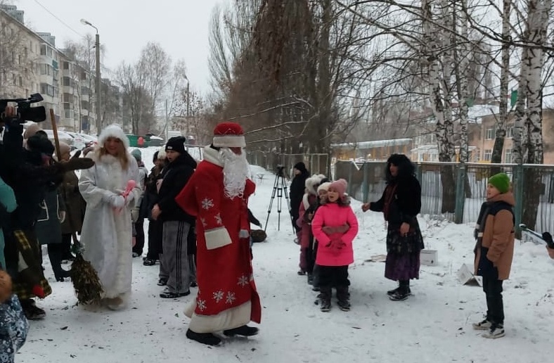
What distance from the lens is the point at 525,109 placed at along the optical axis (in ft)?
32.6

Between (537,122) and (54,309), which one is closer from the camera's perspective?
(54,309)

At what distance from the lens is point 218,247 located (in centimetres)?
407

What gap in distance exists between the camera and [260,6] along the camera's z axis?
5996 mm

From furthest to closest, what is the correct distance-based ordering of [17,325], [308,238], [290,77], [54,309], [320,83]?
[320,83]
[290,77]
[308,238]
[54,309]
[17,325]

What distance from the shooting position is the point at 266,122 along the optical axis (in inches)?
906

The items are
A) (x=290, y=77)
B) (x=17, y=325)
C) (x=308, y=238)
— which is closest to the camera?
(x=17, y=325)

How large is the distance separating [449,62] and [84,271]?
11.4m

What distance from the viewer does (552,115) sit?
34.5m

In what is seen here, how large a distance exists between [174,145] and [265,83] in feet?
16.7

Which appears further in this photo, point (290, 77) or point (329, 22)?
point (290, 77)

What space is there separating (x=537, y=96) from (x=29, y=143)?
8948mm

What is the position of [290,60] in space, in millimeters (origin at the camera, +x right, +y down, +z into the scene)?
(203, -1785, 7035)

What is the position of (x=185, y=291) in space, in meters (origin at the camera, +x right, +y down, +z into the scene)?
(-1.07, 1.29, 5.56)

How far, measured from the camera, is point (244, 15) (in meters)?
13.8

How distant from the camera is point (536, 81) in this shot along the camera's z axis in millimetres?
9289

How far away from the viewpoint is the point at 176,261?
549 centimetres

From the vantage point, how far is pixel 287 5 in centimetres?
588

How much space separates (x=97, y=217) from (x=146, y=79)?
59.4m

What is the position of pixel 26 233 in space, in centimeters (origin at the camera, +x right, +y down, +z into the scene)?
(-217, 45, 412)

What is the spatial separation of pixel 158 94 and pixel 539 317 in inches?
2386

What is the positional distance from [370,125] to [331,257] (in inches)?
515

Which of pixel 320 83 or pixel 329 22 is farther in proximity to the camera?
pixel 320 83
